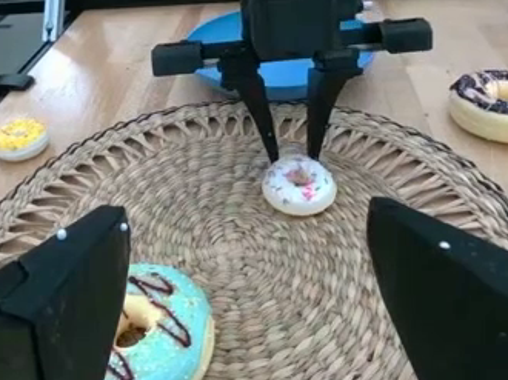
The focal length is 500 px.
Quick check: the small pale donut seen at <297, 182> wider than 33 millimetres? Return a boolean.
true
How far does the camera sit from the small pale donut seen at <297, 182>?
335 millimetres
